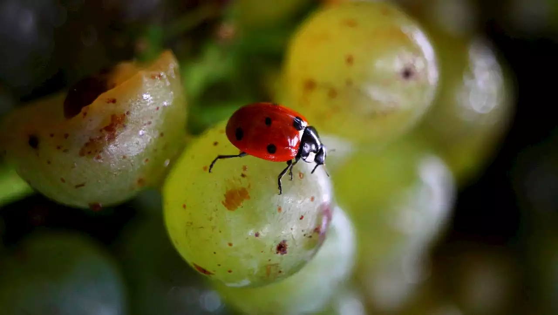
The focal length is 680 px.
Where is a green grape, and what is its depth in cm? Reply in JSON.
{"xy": [243, 213], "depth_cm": 4.8}
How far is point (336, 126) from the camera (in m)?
0.059
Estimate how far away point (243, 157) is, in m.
0.050
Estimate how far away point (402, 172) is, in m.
0.069
